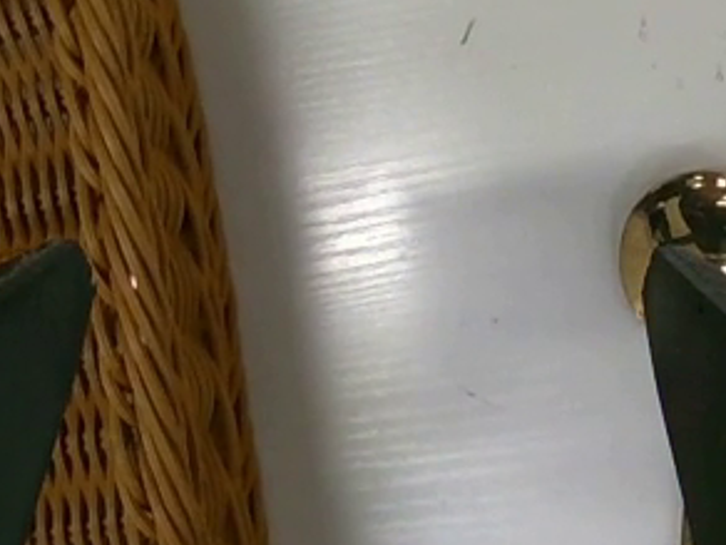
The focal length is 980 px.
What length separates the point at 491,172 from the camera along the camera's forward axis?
26.2 centimetres

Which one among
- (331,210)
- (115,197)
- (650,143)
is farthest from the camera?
(331,210)

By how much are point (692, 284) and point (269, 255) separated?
0.554ft

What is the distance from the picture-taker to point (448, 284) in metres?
0.267

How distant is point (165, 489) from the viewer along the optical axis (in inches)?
8.84

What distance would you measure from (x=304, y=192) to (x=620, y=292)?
0.090m

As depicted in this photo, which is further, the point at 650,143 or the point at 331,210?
the point at 331,210

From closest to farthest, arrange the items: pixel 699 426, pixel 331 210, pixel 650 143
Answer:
pixel 699 426, pixel 650 143, pixel 331 210

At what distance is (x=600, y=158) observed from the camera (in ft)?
0.833

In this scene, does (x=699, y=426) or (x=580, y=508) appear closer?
(x=699, y=426)

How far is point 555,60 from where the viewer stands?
0.254m

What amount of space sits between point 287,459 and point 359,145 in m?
0.090

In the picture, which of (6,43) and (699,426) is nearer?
(699,426)

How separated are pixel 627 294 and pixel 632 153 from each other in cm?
3.7

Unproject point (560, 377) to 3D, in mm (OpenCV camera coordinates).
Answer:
(52, 27, 262)

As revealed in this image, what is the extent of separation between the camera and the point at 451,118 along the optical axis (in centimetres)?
26.3

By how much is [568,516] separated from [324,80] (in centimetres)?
13.4

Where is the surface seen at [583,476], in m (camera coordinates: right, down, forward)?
(0.058, 0.053, 0.264)

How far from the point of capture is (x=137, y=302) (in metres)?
0.222

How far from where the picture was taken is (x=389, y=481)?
0.277 meters

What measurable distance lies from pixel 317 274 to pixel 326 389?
1.25 inches

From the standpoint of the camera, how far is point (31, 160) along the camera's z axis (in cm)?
28.9

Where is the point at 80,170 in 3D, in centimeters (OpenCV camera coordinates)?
(-6.5, -2.4, 22.7)
